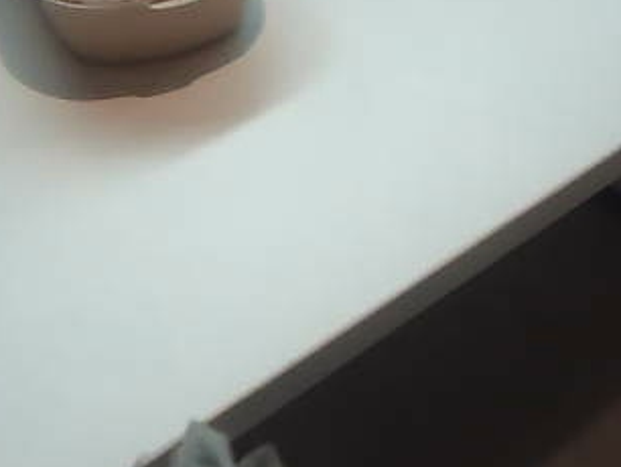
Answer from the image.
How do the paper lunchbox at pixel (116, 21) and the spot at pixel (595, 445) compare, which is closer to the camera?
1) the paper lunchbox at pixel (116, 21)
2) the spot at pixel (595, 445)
1
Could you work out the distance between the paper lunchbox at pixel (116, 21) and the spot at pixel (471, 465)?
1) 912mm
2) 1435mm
1
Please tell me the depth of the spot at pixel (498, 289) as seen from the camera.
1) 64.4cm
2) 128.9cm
2
